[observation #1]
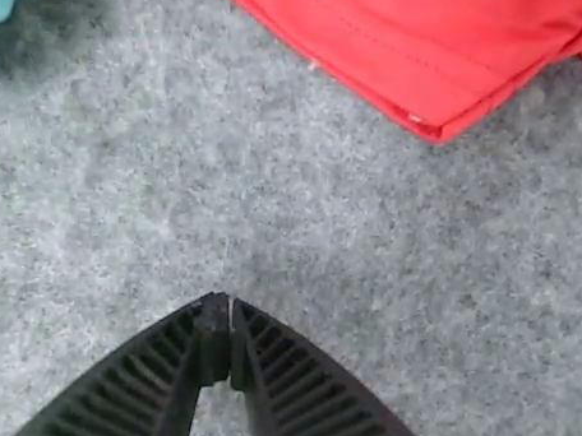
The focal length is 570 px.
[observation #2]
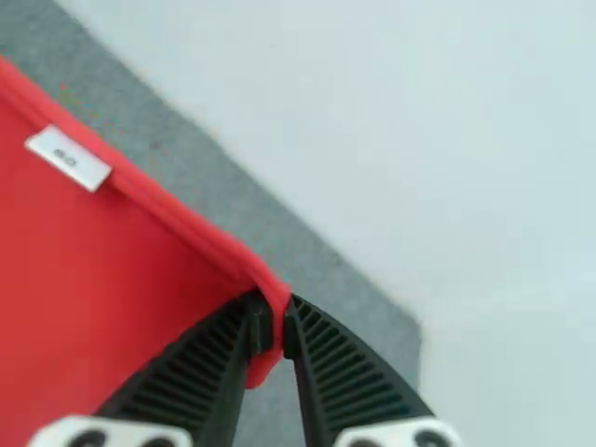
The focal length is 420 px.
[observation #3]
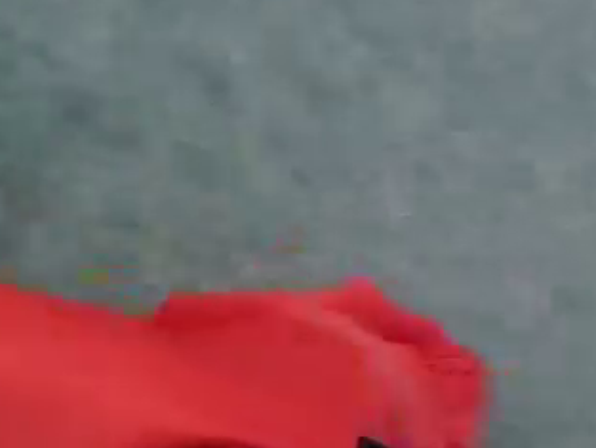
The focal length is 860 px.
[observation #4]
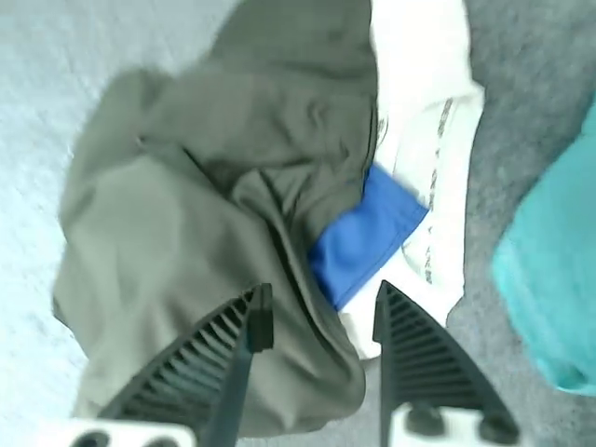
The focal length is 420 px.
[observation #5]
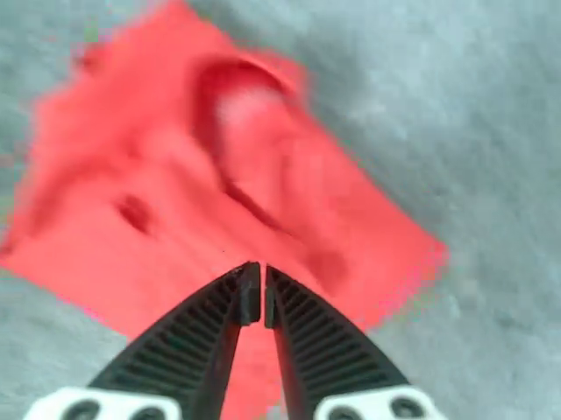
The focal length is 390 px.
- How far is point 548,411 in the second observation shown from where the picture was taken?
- 410 millimetres.
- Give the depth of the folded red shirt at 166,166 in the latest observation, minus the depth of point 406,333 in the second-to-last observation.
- 68 millimetres.
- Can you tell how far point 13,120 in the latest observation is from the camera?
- 166 millimetres.
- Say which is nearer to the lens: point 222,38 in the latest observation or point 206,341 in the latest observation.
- Point 206,341 in the latest observation.
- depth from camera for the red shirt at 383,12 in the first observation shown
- 135 millimetres.
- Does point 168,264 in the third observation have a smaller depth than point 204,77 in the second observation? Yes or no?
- Yes.
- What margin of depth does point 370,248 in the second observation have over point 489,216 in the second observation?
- 84 millimetres.
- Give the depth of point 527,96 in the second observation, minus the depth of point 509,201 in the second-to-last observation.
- 60 millimetres.
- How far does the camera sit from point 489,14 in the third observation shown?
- 390 millimetres.
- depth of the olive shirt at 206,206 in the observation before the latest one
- 245 millimetres.
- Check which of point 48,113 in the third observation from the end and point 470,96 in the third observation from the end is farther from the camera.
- Point 470,96 in the third observation from the end.
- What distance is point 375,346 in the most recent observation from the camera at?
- 94 millimetres.
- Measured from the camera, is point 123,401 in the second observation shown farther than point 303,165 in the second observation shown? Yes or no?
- No.
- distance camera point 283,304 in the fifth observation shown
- 116 millimetres.
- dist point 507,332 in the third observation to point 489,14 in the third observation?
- 143 millimetres.
